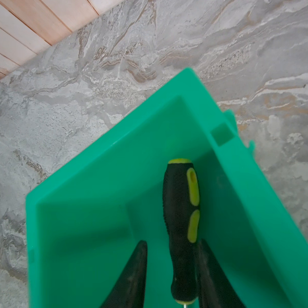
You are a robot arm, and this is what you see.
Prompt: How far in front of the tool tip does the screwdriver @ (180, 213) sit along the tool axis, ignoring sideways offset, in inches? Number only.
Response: 0.7

